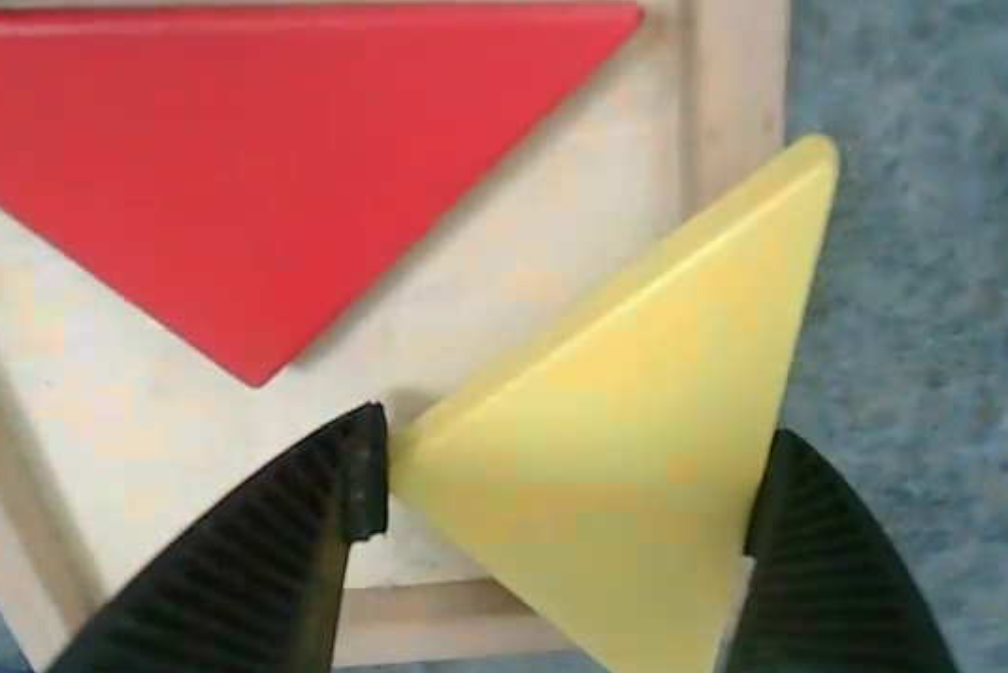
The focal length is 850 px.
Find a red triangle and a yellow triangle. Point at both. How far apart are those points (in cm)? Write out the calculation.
Red triangle: pixel (251, 153), depth ≈ 11.5 cm
Yellow triangle: pixel (626, 436), depth ≈ 11.1 cm
Gap in the image plane ≈ 6.2 cm
Depth gap = 11.5 - 11.1 = 0.4 cm
Distance = √(gap in the image plane² + depth gap²) = √(6.2² + 0.4²) = 6.2 cm
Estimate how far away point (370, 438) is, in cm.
11.3
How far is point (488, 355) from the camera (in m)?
0.13
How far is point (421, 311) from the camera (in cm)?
13.1
